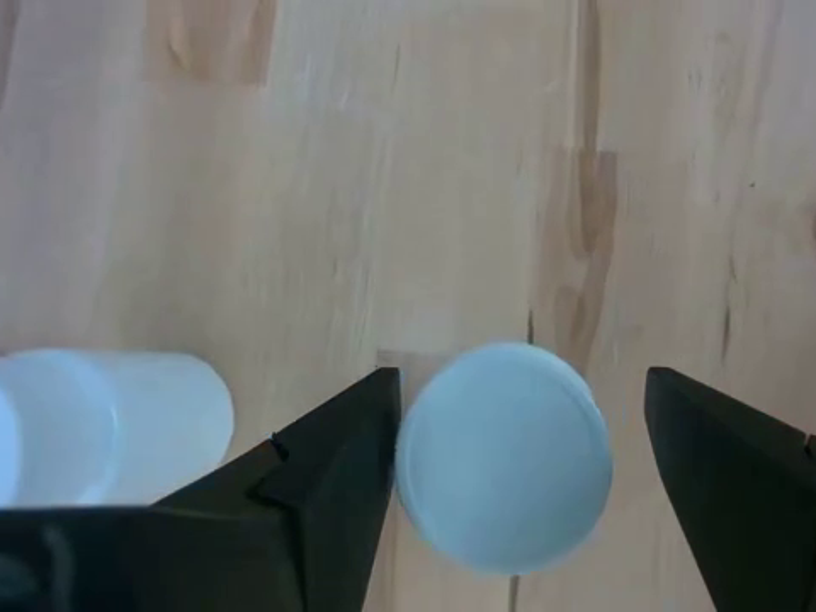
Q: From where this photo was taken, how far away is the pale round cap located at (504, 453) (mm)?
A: 89 mm
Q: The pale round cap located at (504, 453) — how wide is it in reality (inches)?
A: 1.4 in
